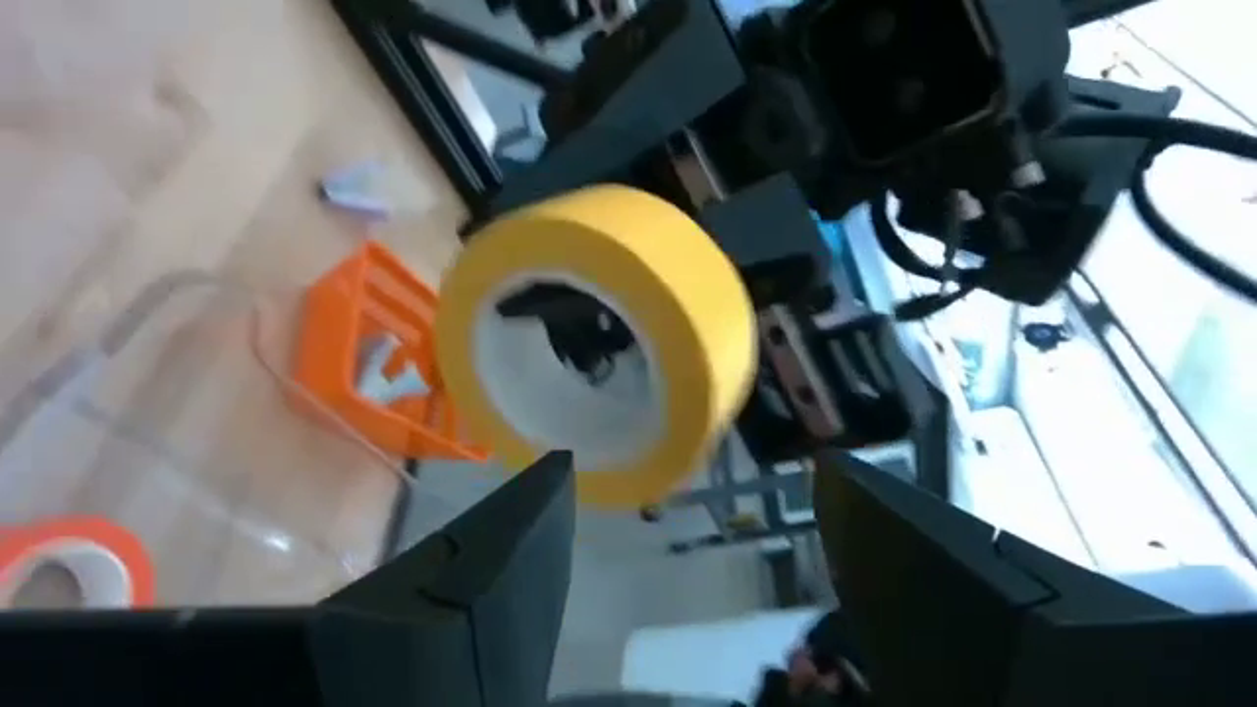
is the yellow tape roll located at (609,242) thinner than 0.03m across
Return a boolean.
false
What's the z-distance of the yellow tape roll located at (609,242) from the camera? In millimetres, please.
116mm
